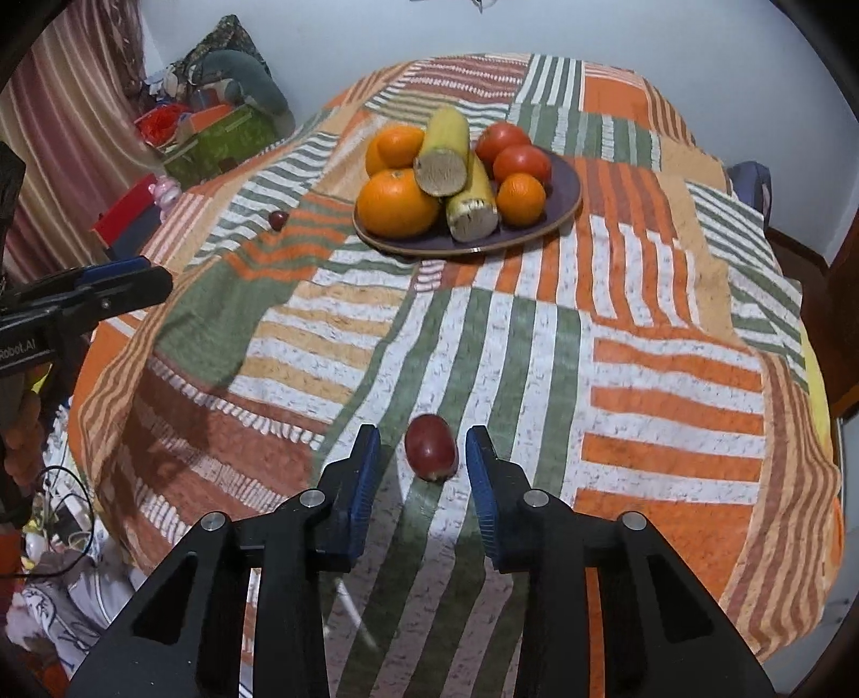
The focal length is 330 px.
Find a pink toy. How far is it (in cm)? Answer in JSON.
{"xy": [165, 190], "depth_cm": 66.9}
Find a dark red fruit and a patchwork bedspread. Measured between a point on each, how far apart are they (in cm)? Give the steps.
Dark red fruit: pixel (430, 446), depth ≈ 12.4 cm
Patchwork bedspread: pixel (627, 355), depth ≈ 14.0 cm
Difference across the image ≈ 10.4 cm
Depth difference = 14.0 - 12.4 = 1.6 cm
Distance = √(difference across the image² + depth difference²) = √(10.4² + 1.6²) = 10.5 cm
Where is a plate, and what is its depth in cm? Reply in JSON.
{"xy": [565, 180], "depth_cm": 22.2}
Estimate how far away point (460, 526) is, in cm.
11.6
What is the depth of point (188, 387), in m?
0.17
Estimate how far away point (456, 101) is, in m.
0.39
